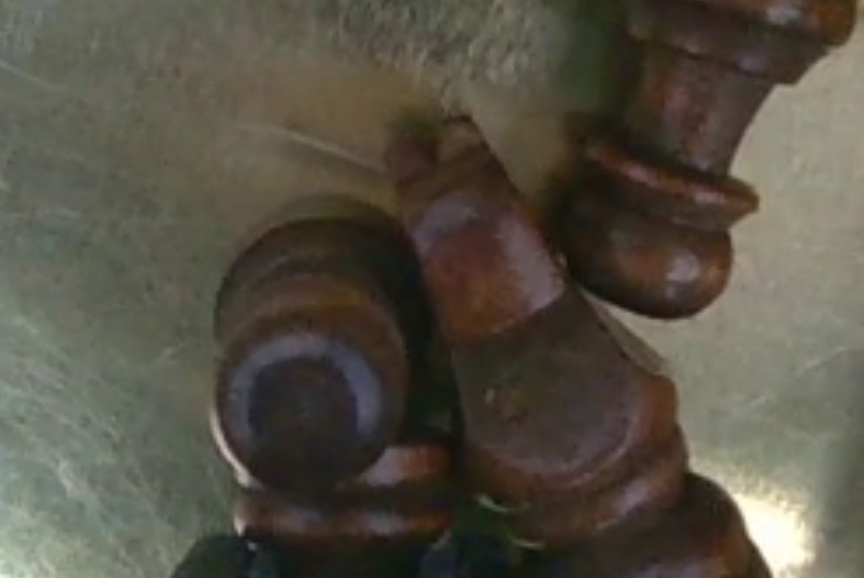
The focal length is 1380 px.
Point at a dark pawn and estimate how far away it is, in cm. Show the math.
Position in the image: (645, 565)
Edges: (464, 457), (637, 352)
Size in the image = √((637 − 464)² + (457 − 352)²) = 202 px
True size ≈ 1.3 cm
Distance = focal length × true size / size in the image = 1380 × 1.3 / 202 = 8.9 cm
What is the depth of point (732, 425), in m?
0.10
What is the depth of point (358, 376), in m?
0.09
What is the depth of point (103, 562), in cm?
10.6
